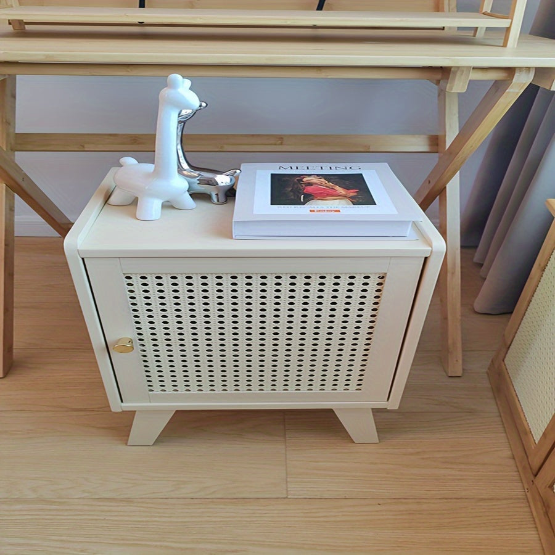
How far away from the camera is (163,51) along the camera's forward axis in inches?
30.1

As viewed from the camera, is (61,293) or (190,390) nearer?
(190,390)

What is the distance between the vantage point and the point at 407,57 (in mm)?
774

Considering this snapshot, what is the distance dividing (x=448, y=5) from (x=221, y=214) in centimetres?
68

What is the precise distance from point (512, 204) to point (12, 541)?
4.16ft

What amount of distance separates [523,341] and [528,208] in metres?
0.32

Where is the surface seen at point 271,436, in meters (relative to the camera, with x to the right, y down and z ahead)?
(-0.01, 0.32, 1.05)

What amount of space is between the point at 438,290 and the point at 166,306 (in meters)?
0.88

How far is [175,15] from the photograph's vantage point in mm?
782

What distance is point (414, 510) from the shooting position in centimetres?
93

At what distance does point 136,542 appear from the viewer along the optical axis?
34.4 inches

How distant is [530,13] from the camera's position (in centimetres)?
127

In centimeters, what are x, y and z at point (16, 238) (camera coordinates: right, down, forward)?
(-82, -12, 163)

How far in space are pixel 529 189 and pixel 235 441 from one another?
85 centimetres

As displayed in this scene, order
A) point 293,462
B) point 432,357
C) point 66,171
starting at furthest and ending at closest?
point 66,171, point 432,357, point 293,462

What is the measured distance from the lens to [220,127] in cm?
143

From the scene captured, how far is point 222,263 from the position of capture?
2.53ft

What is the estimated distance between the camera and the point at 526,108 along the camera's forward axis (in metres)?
1.30

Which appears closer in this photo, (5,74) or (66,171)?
(5,74)

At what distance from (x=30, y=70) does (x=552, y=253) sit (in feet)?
3.23

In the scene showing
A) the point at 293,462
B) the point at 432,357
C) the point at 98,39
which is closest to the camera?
the point at 98,39

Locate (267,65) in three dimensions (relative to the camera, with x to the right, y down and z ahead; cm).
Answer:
(-2, -34, 85)
